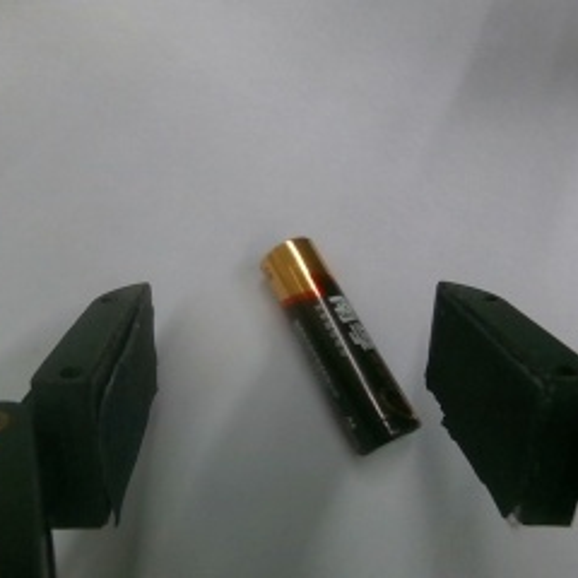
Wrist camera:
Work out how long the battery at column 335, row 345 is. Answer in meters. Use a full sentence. The estimated length of the battery at column 335, row 345 is 0.049 meters.
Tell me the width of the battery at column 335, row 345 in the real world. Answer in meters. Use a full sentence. A grasp on the battery at column 335, row 345 requires a jaw opening of about 0.014 meters.
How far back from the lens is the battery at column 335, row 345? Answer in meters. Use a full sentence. The camera is separated from the battery at column 335, row 345 by 0.112 meters.
